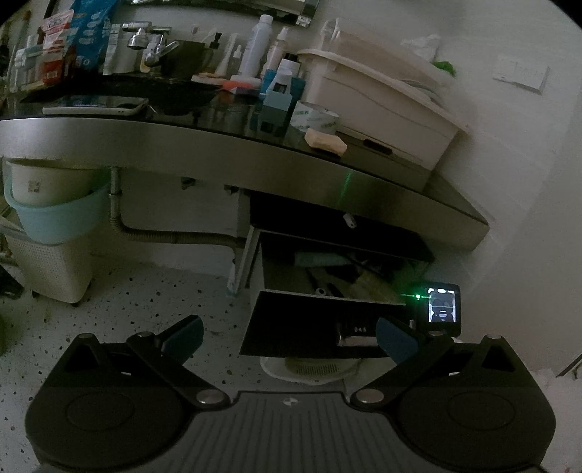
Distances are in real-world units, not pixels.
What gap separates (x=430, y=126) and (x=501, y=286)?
388 millimetres

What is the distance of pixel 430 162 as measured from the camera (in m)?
0.59

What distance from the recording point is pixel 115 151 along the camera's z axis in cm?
28.8

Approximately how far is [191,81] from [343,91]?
40.9 cm

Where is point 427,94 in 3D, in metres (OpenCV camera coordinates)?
(0.302, -0.350, 0.467)

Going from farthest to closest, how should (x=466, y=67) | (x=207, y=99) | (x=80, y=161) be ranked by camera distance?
(x=466, y=67) > (x=207, y=99) > (x=80, y=161)

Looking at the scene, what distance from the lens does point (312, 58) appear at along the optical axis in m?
0.46

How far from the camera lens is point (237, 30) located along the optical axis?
21.96 inches

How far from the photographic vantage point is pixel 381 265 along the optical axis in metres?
0.61

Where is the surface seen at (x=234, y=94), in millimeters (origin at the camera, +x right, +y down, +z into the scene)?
(-129, -359, 532)

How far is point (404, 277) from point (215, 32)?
2.736 ft

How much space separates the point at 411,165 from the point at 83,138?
0.63 meters

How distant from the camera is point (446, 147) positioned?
1.856 feet

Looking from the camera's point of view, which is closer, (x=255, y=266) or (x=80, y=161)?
(x=80, y=161)

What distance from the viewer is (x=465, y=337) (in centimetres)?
48.3

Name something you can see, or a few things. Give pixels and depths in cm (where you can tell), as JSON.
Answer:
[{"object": "counter", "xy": [218, 146], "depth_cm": 31.2}, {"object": "open drawer", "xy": [324, 320]}, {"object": "speckled floor", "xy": [146, 309], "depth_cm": 89.6}]

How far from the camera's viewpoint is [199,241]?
80.2 cm

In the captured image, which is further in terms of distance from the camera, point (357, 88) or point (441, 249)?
point (441, 249)
